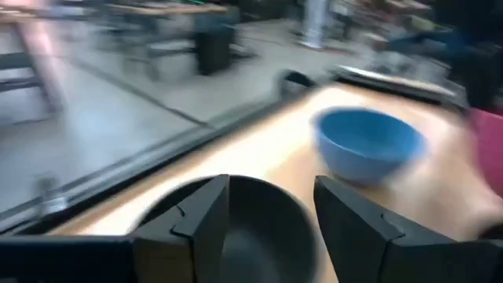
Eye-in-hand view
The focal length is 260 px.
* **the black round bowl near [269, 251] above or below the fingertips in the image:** below
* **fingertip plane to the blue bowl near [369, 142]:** 291 mm
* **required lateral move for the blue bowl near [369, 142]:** right
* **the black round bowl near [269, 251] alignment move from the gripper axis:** right by 6 mm, down by 135 mm
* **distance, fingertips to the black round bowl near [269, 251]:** 174 mm
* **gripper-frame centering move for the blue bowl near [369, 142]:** right by 177 mm, down by 83 mm
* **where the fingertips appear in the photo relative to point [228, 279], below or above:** above
